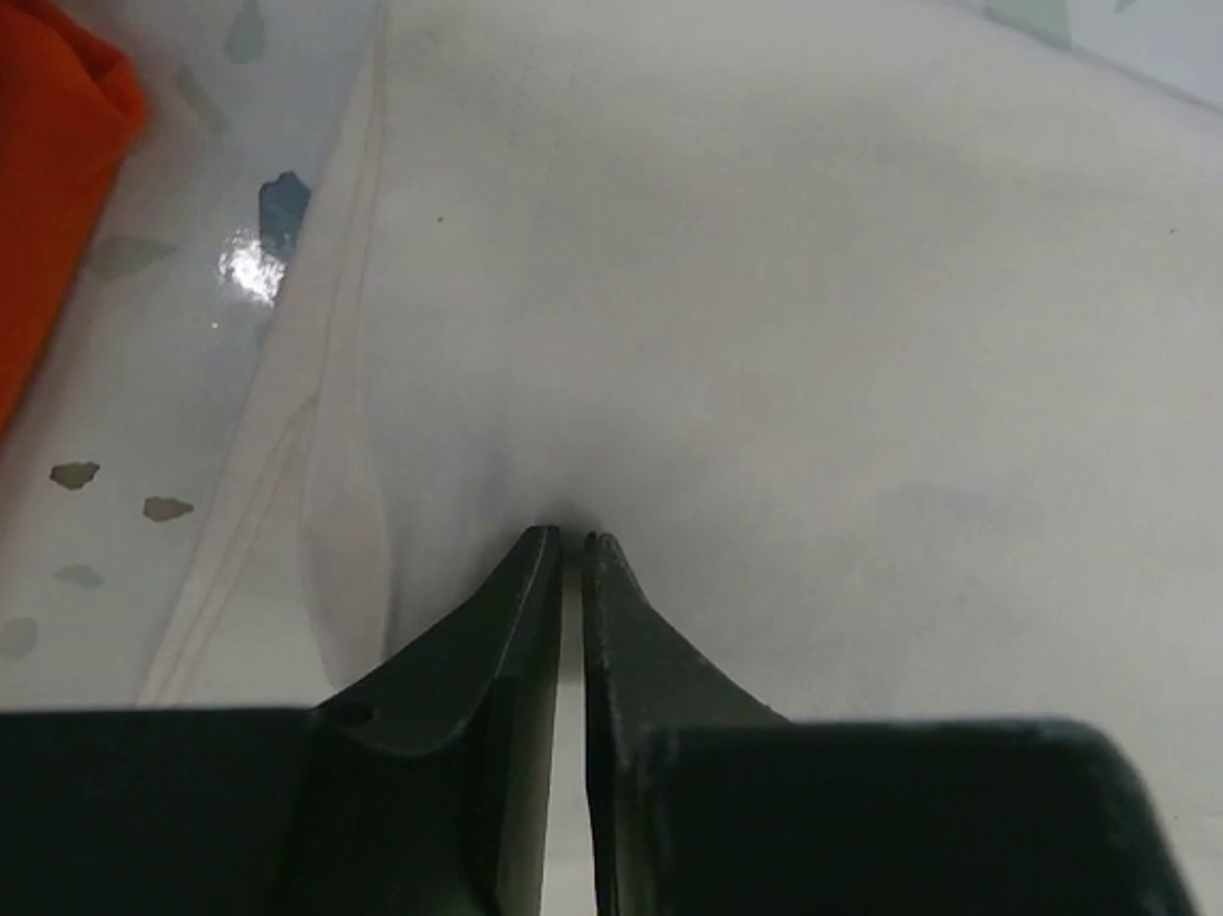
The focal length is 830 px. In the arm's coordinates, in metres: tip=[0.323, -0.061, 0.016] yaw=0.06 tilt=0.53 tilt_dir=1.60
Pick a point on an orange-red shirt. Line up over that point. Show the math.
Orange-red shirt: at (7, 214)
Spot straight below the gripper: (571, 536)
Offset right in the image ≈ -0.076 m
Offset up in the image ≈ 0.060 m
Image right, in the arm's axes = (cos(yaw), sin(yaw)) = (cos(0.06), sin(0.06)) = (0.998, 0.060)
Image up, in the arm's axes = (-sin(yaw), cos(yaw)) = (-0.060, 0.998)
Move = offset right * image right + offset up * image up = -0.076 * (0.998, 0.060) + 0.060 * (-0.060, 0.998) = (-0.079, 0.055) m
New position = tip + move = (0.323, -0.061) + (-0.079, 0.055) = (0.244, -0.006) m
Length of the move = sqrt((-0.079)^2 + 0.055^2) = 0.096 m
Lined up before the move (within 0.02 m)? 0.096 >= 0.02, so no
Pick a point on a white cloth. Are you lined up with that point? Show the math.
White cloth: at (817, 277)
Spot straight below the gripper: (571, 536)
Offset right in the image ≈ 0.042 m
Offset up in the image ≈ 0.048 m
Image right, in the arm's axes = (cos(yaw), sin(yaw)) = (cos(0.06), sin(0.06)) = (0.998, 0.060)
Image up, in the arm's axes = (-sin(yaw), cos(yaw)) = (-0.060, 0.998)
Move = offset right * image right + offset up * image up = 0.042 * (0.998, 0.060) + 0.048 * (-0.060, 0.998) = (0.039, 0.050) m
New position = tip + move = (0.323, -0.061) + (0.039, 0.050) = (0.362, -0.011) m
Length of the move = sqrt(0.039^2 + 0.050^2) = 0.063 m
Lined up (within 0.02 m)? 0.063 >= 0.02, so no
